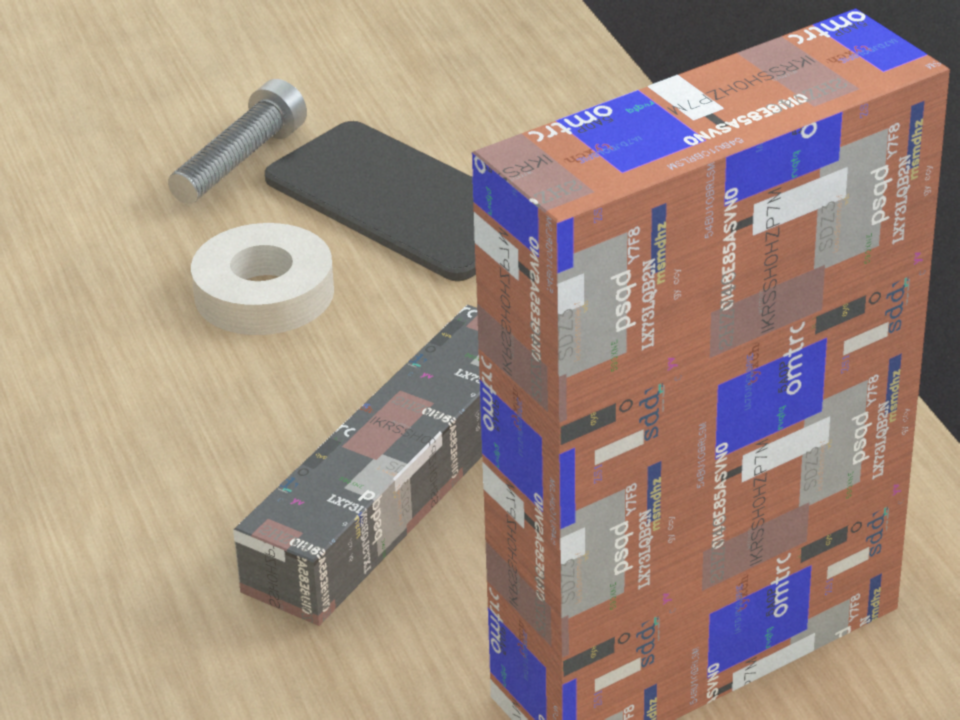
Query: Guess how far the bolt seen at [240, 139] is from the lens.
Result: about 1.399 meters
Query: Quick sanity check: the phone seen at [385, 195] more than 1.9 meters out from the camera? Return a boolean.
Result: false
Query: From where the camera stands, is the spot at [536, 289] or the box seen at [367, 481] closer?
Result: the spot at [536, 289]
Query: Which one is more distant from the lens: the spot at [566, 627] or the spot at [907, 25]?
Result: the spot at [907, 25]
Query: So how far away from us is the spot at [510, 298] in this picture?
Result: about 0.937 meters
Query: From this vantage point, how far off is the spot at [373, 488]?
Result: about 1.139 meters
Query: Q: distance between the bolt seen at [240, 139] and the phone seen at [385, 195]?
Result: about 0.088 meters
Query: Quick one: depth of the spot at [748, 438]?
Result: about 1.005 meters
